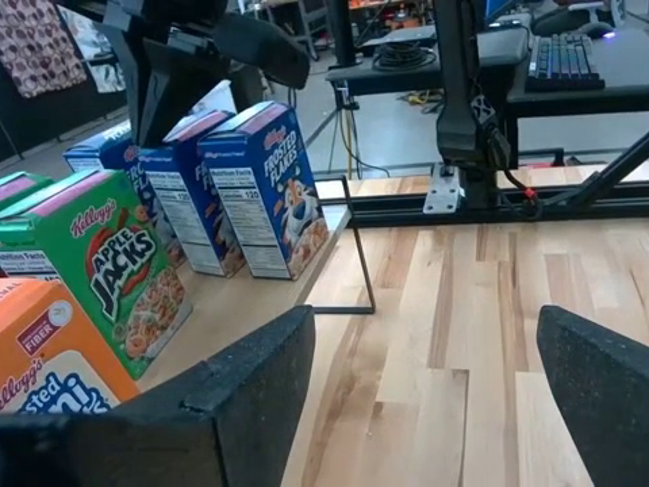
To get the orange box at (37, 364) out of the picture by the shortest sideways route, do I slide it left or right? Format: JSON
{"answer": "left"}
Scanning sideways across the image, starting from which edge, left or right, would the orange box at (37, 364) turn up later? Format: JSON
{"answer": "right"}
